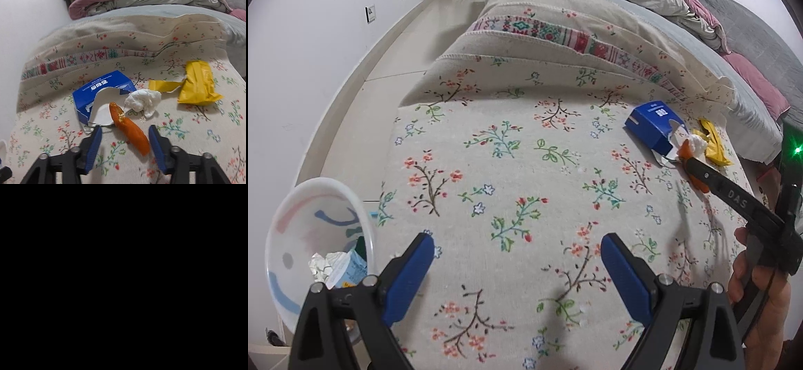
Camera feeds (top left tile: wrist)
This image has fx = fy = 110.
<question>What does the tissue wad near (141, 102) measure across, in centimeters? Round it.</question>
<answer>4</answer>
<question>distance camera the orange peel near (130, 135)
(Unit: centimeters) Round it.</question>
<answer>12</answer>
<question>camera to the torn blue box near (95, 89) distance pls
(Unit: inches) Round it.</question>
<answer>7</answer>
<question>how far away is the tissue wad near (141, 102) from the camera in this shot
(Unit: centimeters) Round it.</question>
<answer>15</answer>
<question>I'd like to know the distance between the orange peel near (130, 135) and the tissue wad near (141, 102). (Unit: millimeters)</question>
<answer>46</answer>
